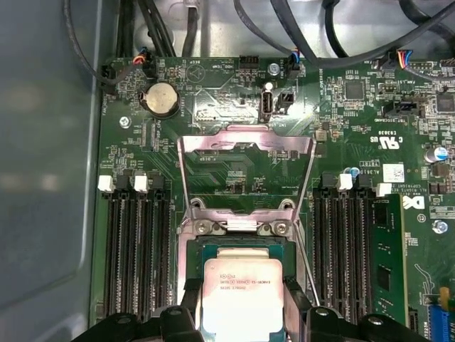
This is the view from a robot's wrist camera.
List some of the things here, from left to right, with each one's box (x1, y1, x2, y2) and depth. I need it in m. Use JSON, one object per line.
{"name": "black cable", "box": [63, 0, 139, 86], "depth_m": 0.157}
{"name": "green motherboard", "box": [90, 56, 455, 338], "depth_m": 0.160}
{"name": "black memory slot", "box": [103, 199, 119, 317], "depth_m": 0.166}
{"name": "silver screw", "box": [119, 116, 132, 129], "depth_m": 0.178}
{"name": "black cable", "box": [137, 0, 166, 57], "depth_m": 0.196}
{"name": "black memory slot", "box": [137, 199, 154, 322], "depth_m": 0.170}
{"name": "black cable", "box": [146, 0, 176, 57], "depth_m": 0.195}
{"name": "black memory slot", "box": [154, 193, 170, 309], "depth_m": 0.169}
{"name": "metal CPU socket bracket", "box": [177, 125, 316, 302], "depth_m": 0.167}
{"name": "black cable", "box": [182, 8, 198, 57], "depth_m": 0.201}
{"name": "black cable", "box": [233, 0, 292, 56], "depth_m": 0.134}
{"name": "silver screw", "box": [267, 63, 281, 76], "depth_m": 0.180}
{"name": "black cable", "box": [270, 0, 455, 68], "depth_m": 0.171}
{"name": "silver screw", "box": [275, 223, 288, 235], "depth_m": 0.166}
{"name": "black cable", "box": [322, 0, 348, 58], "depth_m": 0.191}
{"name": "silver screw", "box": [368, 316, 383, 326], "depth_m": 0.101}
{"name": "blue connector", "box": [429, 305, 450, 342], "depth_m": 0.158}
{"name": "silver screw", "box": [432, 220, 449, 234], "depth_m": 0.170}

